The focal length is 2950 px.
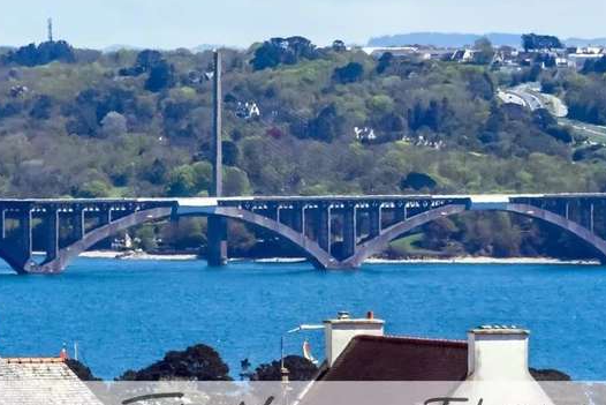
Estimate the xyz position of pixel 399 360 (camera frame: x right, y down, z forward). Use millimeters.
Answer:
(794, 1305, 24491)

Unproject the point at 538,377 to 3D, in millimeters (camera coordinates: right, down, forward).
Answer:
(2860, 2126, 36062)

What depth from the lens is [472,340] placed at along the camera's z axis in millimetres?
22861

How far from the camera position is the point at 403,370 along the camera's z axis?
24150 millimetres

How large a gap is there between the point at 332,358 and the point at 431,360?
2.73m

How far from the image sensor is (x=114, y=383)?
45.9 metres

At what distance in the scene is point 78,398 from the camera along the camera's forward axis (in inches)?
963

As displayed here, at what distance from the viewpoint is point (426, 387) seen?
2309cm

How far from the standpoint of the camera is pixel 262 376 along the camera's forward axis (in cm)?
4758

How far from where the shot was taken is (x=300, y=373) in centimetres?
4001

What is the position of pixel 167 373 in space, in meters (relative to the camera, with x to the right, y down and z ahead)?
(-2.68, 3.38, 58.47)

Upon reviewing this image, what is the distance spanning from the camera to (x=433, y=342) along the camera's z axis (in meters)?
24.1

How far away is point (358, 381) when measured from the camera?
80.3 feet
